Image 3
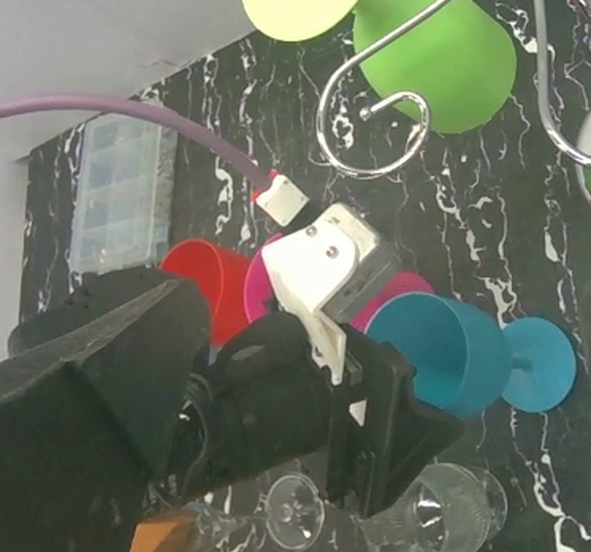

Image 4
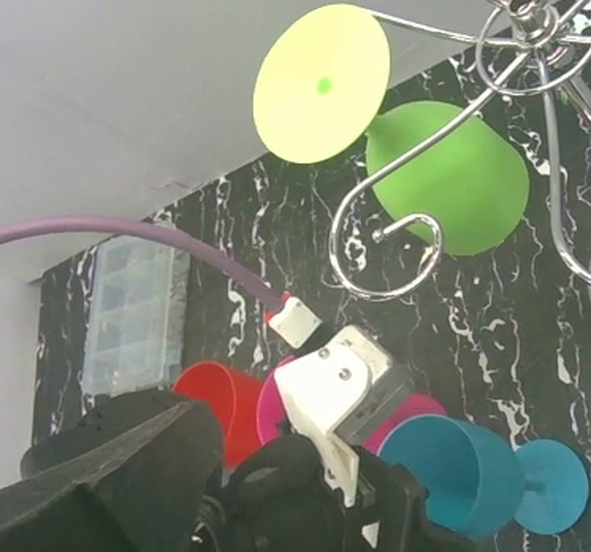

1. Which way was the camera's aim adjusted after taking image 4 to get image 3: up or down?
down
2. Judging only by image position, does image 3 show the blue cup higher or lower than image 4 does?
higher
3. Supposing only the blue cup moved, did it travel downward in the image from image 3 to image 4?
yes
